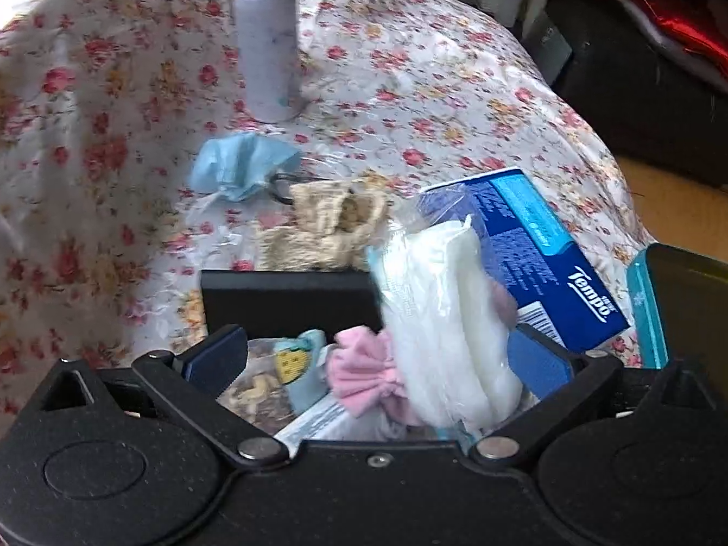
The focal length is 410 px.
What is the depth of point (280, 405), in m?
0.189
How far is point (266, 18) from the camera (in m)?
0.310
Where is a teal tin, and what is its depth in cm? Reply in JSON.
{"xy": [713, 342], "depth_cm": 29.2}
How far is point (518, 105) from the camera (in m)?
0.462
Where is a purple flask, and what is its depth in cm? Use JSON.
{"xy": [265, 37], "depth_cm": 32.5}
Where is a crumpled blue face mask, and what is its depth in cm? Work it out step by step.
Pixel: (240, 168)
Endpoints: (237, 202), (255, 132)
Size in pixels = √((255 − 237)² + (202 − 132)²) = 72 px
Real size ≈ 5.7 cm
Depth = focal length × real size / size in pixels = 410 × 5.7 / 72 = 32.5 cm
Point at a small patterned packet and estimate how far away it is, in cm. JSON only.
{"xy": [257, 387], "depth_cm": 18.9}
